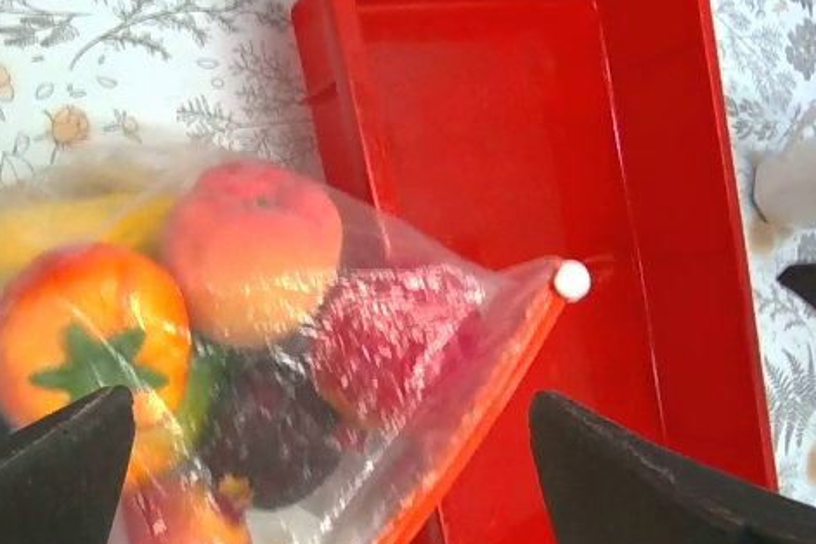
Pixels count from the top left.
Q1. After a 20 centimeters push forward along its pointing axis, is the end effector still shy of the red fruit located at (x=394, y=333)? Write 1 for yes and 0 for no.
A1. 0

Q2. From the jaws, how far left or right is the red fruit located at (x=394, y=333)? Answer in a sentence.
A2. My estimate is 2.4 centimeters right.

